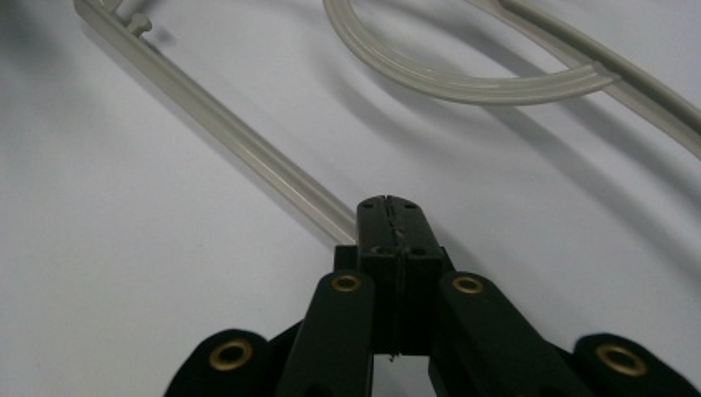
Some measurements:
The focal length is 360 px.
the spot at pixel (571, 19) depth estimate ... 16.2 centimetres.
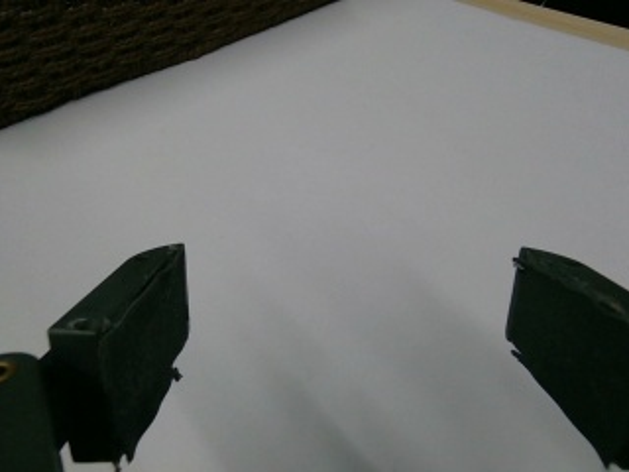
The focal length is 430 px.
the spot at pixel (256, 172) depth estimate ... 26.5 centimetres.
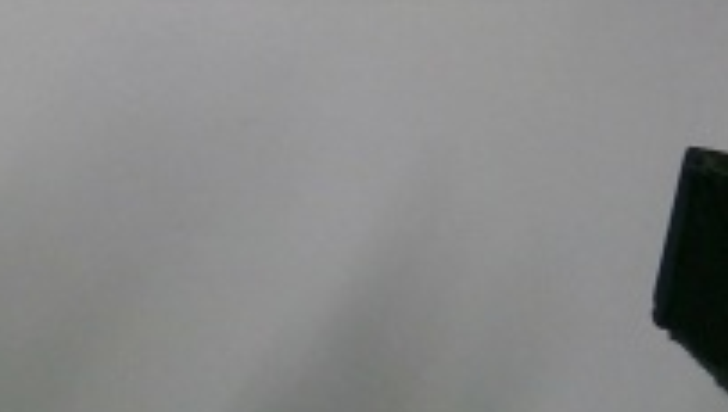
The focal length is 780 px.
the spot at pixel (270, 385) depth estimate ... 17.5 centimetres.
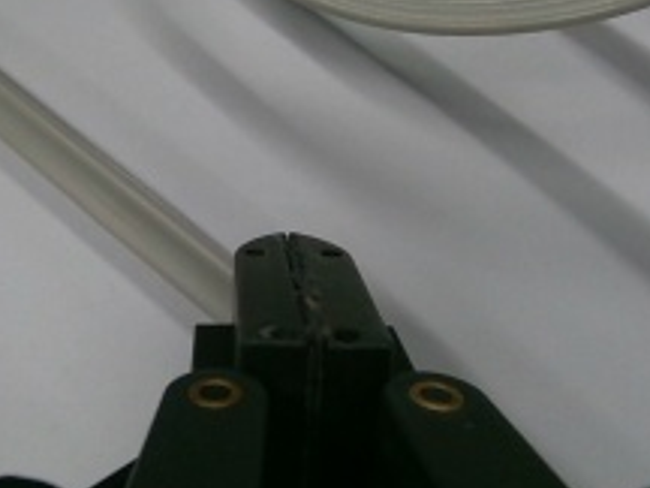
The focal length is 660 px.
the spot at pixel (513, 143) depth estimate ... 14.7 centimetres.
